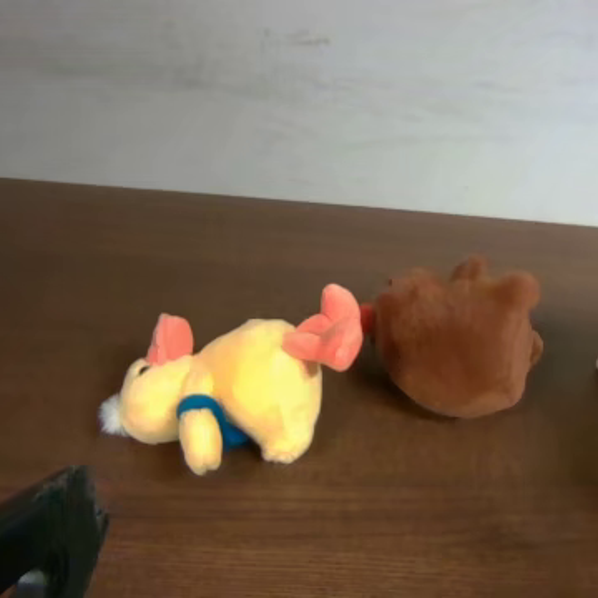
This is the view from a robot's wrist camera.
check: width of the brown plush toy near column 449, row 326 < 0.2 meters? yes
